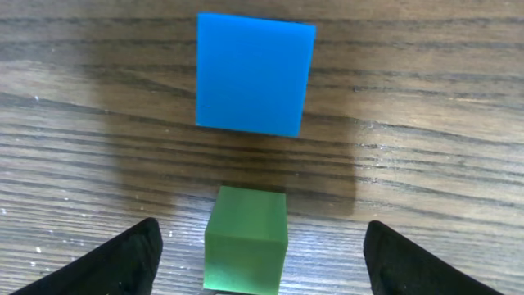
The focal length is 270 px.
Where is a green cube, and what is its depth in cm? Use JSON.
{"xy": [245, 238], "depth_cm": 8.2}
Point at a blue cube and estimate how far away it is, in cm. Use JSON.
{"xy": [255, 74], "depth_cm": 6.3}
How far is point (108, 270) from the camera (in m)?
0.066
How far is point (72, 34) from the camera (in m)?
0.086
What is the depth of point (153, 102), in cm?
9.3
